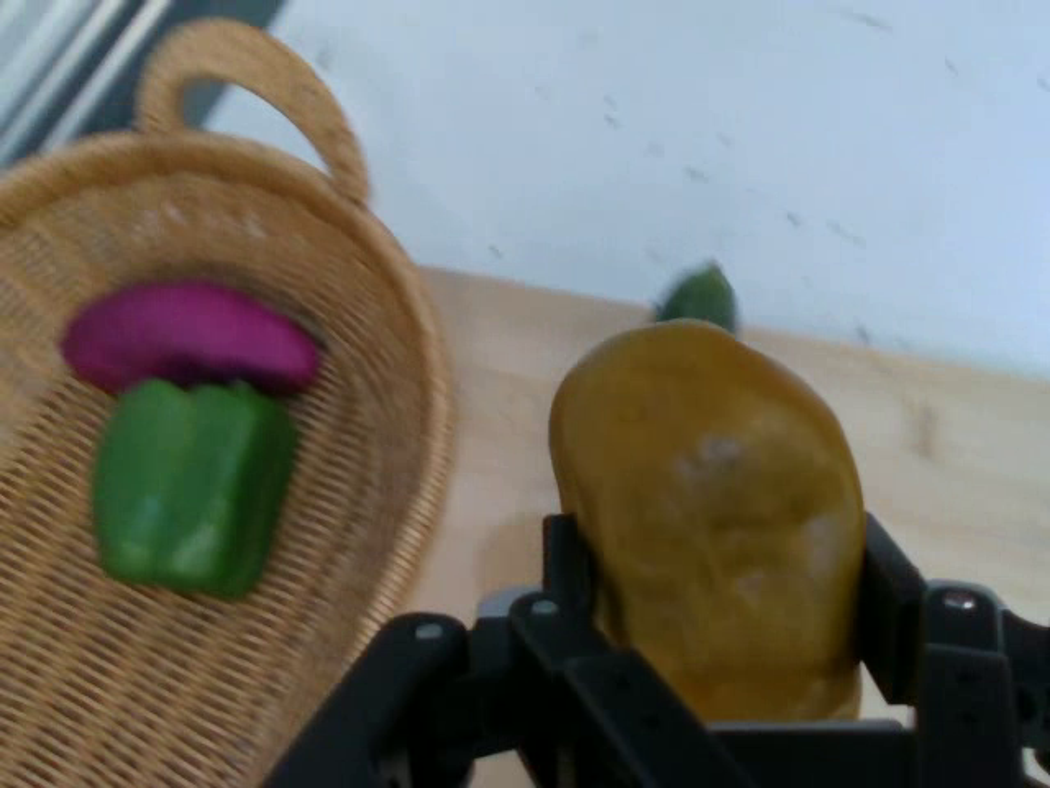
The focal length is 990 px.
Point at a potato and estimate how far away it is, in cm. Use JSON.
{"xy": [707, 514], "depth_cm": 15.9}
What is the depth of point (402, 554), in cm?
40.0
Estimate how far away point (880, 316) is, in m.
0.454
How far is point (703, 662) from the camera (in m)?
0.157
